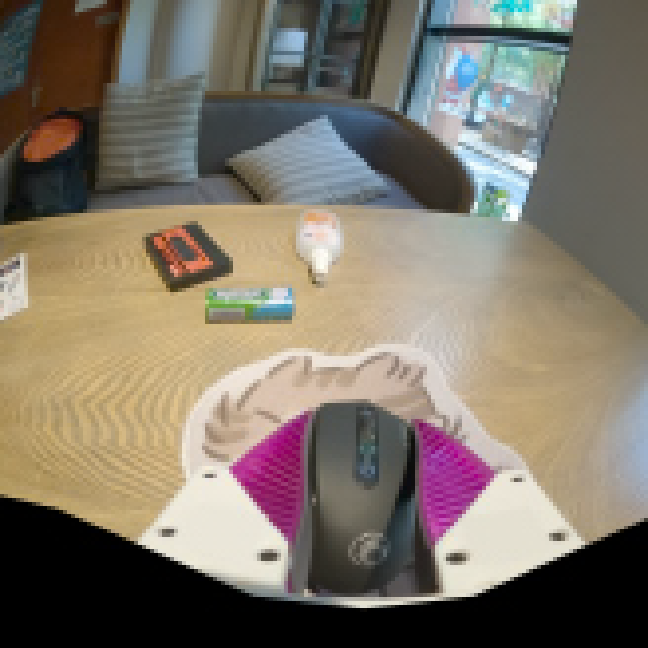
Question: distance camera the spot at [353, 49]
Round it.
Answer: 184 centimeters

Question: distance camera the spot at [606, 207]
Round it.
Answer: 69 centimeters

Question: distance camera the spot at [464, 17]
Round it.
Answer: 114 centimeters

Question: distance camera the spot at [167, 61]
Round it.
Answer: 165 centimeters

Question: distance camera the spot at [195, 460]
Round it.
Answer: 22 centimeters

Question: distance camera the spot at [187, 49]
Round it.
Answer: 164 centimeters

